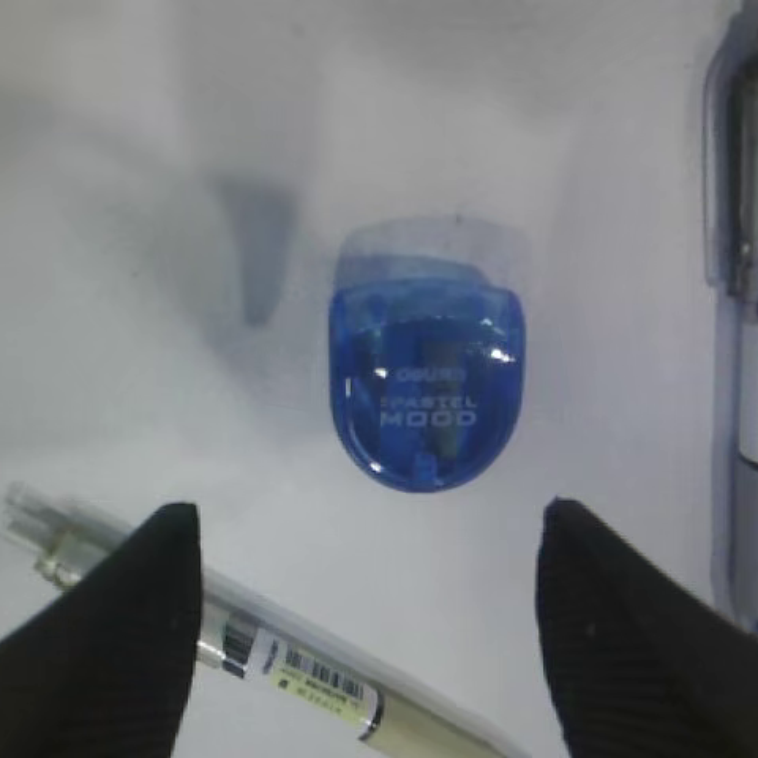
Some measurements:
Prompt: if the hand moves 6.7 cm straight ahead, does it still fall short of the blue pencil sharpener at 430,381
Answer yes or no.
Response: no

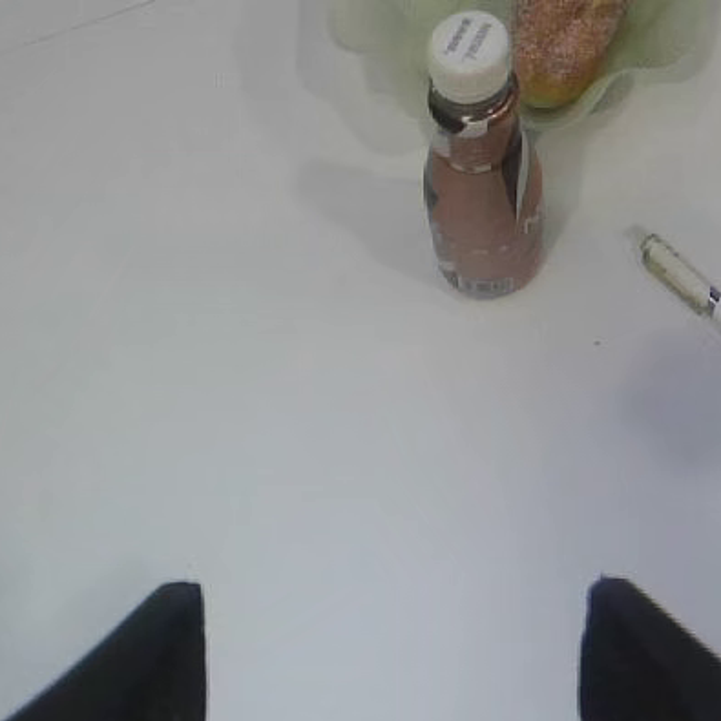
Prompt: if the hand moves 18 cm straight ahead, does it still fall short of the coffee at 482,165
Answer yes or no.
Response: yes

